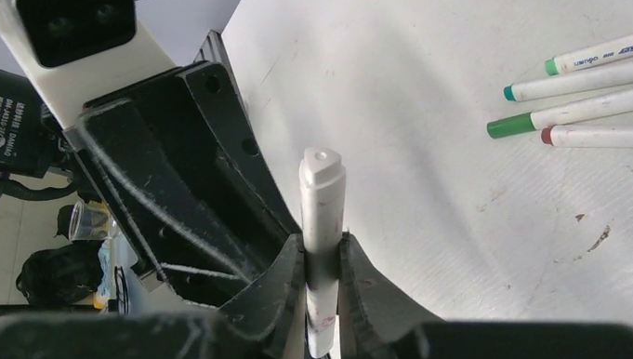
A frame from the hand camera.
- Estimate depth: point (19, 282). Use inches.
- Around 92.8 inches.
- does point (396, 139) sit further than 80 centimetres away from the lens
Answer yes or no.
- No
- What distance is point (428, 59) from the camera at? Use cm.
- 34.3 centimetres.
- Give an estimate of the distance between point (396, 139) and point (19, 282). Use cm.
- Straight line: 277.8 centimetres.
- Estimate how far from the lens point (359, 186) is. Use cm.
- Approximately 37.4 centimetres.
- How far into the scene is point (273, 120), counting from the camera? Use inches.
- The depth is 20.3 inches.
